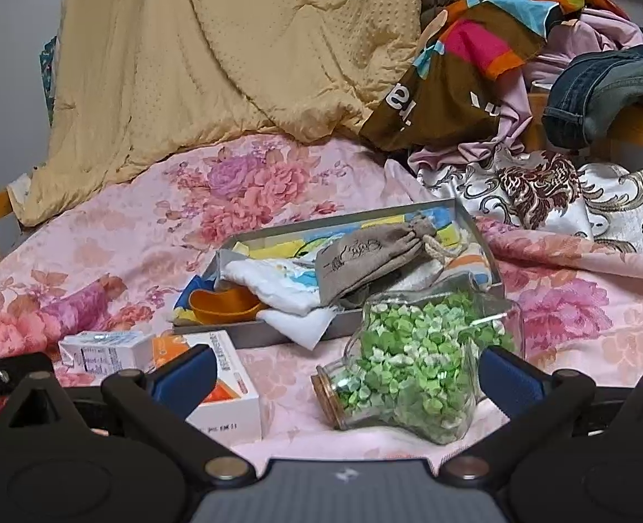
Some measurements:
[request] Roughly how much farther back than the surface at <397, 281> is the surface at <287, 71>?
[reply] Approx. 631mm.
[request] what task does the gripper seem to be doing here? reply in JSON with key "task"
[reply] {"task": "seems to be reaching toward or handling items laid out on a bed, exact goal unclear"}
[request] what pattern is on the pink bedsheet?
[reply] large floral print
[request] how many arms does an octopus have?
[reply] An octopus has eight arms.
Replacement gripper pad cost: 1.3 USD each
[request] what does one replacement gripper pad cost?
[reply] One replacement gripper pad costs 1.3 USD.
[request] How far does the camera sit from the jar located at <412, 363>?
[reply] Approx. 293mm.
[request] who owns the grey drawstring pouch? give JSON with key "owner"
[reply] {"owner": "can't tell from the photo"}
